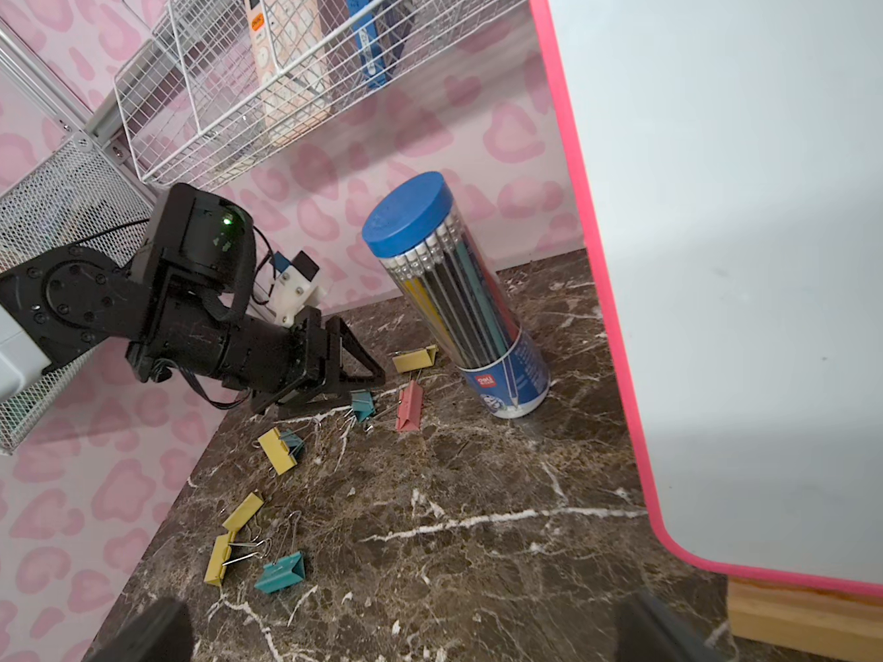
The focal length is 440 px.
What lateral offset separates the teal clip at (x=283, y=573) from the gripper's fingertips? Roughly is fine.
Left 11 centimeters
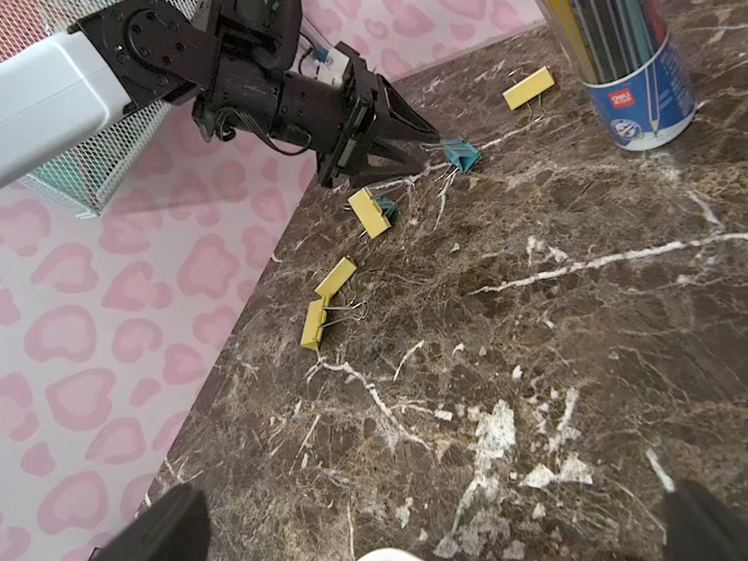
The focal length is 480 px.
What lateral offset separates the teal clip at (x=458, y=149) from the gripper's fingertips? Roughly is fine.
Right 3 centimeters
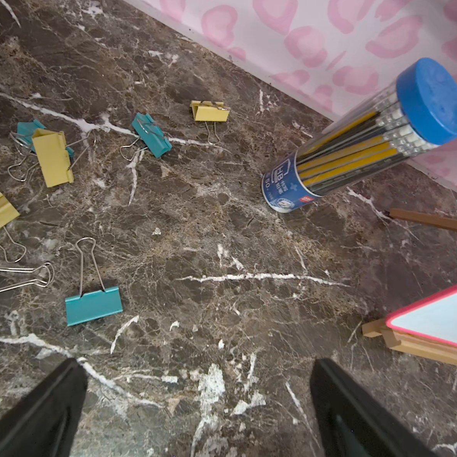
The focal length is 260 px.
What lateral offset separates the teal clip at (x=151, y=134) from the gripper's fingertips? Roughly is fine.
Left 6 centimeters
